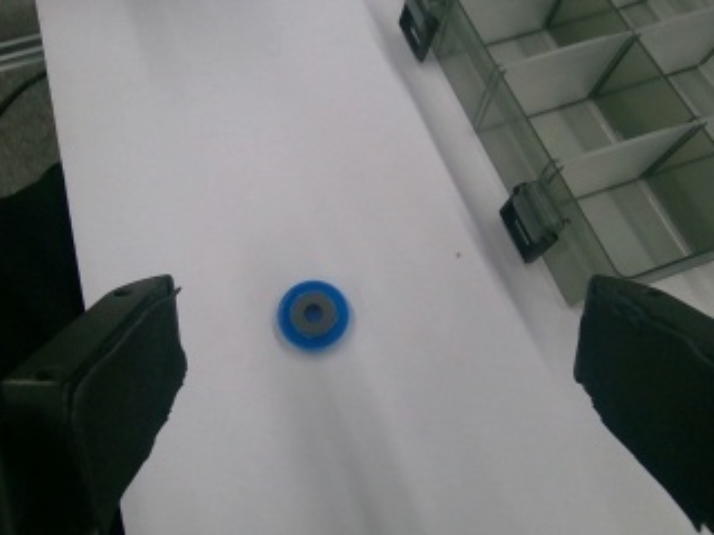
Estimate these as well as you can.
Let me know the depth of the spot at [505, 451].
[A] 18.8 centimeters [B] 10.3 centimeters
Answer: [A]
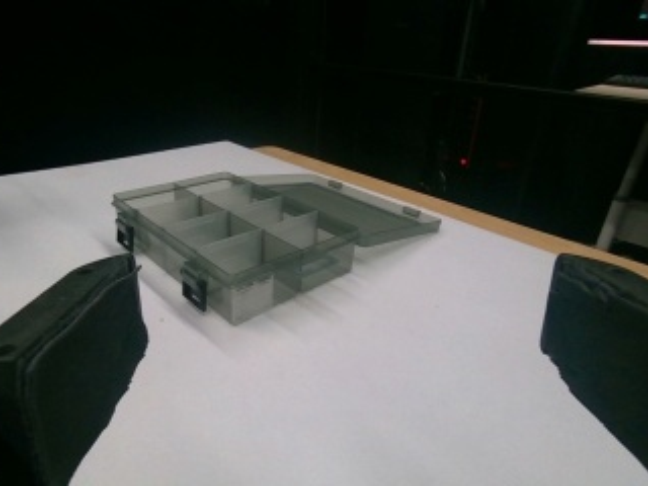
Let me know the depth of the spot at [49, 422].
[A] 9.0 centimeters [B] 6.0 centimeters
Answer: [B]
